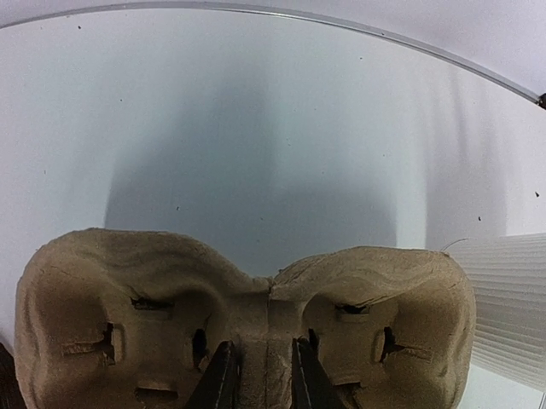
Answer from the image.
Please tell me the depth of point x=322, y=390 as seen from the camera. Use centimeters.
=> About 6.3 cm.
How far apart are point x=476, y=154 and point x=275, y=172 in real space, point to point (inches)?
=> About 8.1 in.
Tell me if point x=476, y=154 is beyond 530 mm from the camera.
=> Nope.
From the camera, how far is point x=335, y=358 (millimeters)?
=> About 140 mm.
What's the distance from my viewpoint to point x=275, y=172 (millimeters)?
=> About 215 mm.
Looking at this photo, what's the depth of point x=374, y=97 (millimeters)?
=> About 234 mm.
